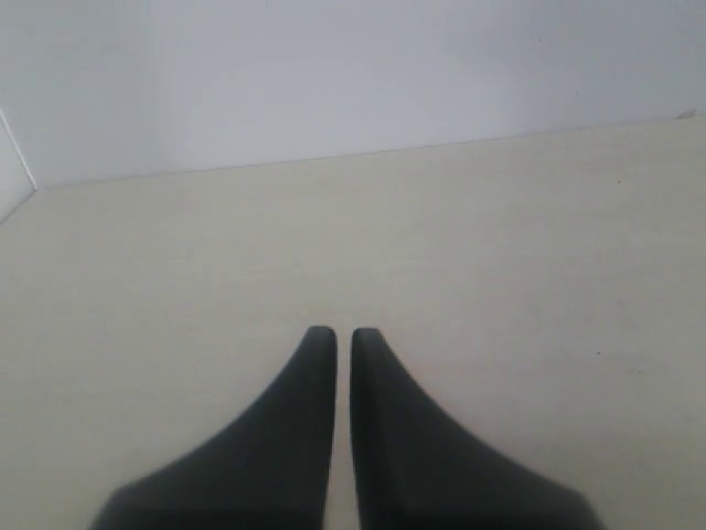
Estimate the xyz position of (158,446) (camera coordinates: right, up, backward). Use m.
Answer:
(-0.117, -0.125, -0.332)

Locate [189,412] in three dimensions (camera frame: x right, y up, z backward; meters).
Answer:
(-0.104, -0.111, -0.352)

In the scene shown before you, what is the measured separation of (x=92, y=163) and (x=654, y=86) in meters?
0.668

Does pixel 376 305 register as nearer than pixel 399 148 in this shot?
Yes

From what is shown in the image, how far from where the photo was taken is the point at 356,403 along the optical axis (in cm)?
9.8

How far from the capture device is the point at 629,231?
0.464 meters

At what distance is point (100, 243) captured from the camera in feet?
1.829

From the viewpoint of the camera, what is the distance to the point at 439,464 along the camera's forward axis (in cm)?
6.5

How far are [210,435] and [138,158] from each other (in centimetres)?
43.6

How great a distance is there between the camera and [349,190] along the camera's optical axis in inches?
23.27

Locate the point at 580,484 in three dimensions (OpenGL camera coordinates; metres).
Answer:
(0.117, -0.124, -0.279)

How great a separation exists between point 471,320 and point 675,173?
0.300 meters

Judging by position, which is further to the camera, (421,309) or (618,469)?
(421,309)

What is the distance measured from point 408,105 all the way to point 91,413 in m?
0.449

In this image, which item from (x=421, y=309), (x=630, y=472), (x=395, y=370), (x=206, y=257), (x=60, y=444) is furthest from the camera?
(x=206, y=257)

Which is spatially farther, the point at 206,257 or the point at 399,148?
the point at 399,148

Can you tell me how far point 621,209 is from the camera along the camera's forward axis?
0.494 m

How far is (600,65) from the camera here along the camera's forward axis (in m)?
0.607

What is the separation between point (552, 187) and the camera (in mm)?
544

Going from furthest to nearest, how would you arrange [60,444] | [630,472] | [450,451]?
[60,444], [630,472], [450,451]

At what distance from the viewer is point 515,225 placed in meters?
0.491

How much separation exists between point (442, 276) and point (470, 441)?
1.220 feet

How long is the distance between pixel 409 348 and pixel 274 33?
0.380m
